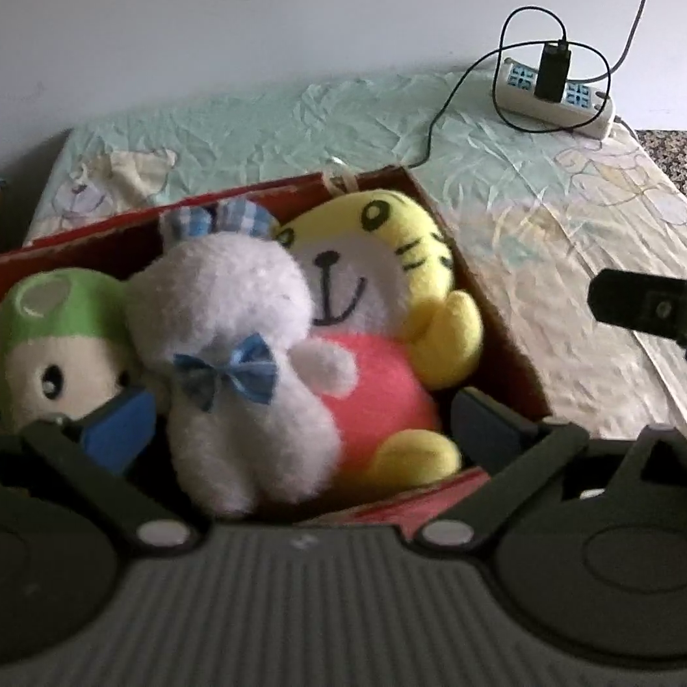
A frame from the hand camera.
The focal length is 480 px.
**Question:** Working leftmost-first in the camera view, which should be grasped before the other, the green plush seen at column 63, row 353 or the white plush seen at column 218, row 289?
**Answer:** The green plush.

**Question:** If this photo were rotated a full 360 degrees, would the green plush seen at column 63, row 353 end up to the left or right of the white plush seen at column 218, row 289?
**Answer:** Left.

